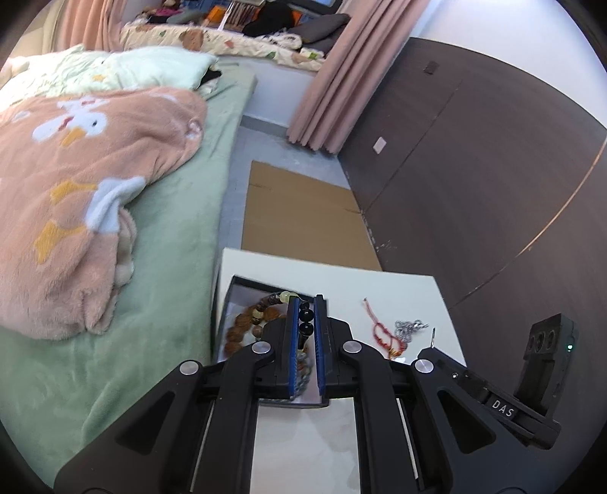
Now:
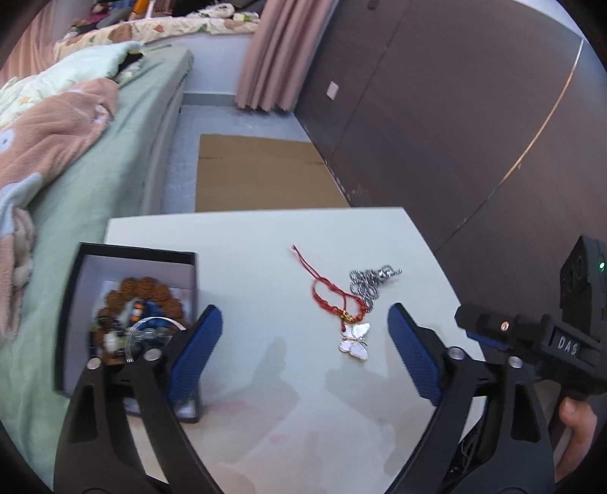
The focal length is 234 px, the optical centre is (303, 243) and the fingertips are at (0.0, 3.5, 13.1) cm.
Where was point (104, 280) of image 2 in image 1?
[232, 303]
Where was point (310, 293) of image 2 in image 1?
[372, 332]
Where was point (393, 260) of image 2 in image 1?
[422, 317]
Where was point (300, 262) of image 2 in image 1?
[367, 310]
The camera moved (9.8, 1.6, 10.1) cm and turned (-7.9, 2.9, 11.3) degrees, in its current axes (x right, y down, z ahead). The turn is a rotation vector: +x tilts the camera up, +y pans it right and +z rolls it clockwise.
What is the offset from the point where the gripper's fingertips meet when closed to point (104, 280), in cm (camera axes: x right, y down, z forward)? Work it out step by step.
Same point in image 1: (232, 303)
Lens distortion: too large to triangulate
Depth ≈ 15.9 cm
Right of the camera ≈ -18.9 cm
Down from the camera ≈ 3.5 cm
From the fingertips = (right, down, depth) - fingertips = (-18.9, 3.5, 15.9) - (0.0, 3.5, 13.1) = (-18.9, 0.0, 2.8) cm
Between the fingers? no
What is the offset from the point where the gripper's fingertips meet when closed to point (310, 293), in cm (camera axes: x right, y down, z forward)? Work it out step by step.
Same point in image 1: (372, 332)
Lens distortion: too large to triangulate
Depth ≈ 23.8 cm
Right of the camera = (x - centre x) * depth / focal length = (310 - 303) * 23.8 / 234 = 0.7 cm
Down from the camera = (y - centre y) * depth / focal length = (293 - 243) * 23.8 / 234 = 5.1 cm
From the fingertips = (right, down, depth) - fingertips = (0.7, 5.1, 23.8) - (0.0, 3.5, 13.1) = (0.7, 1.6, 10.7) cm
Between the fingers? no
